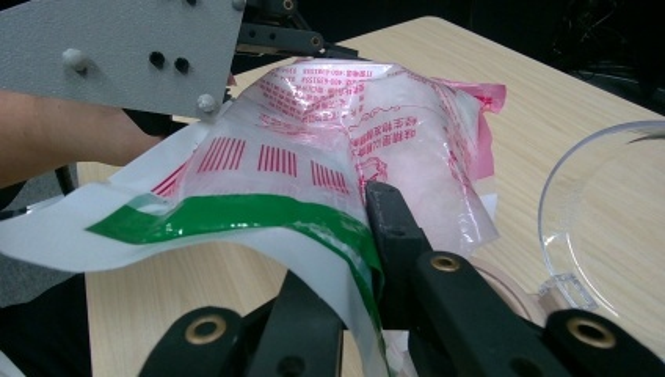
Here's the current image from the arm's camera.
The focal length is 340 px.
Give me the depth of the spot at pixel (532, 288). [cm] about 25.5 cm
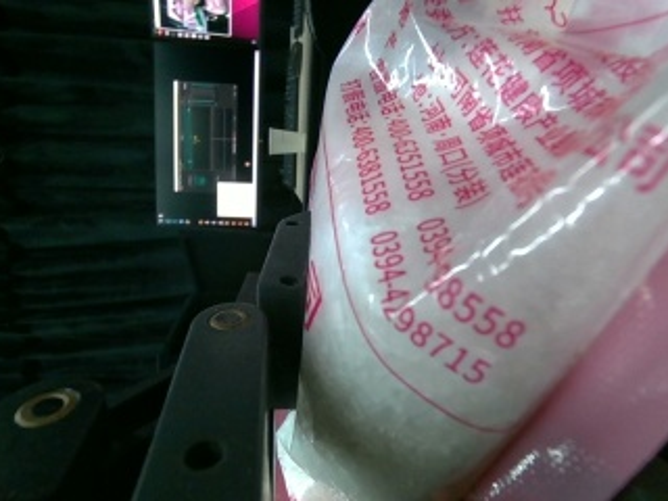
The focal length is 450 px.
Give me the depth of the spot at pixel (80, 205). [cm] about 237.2 cm
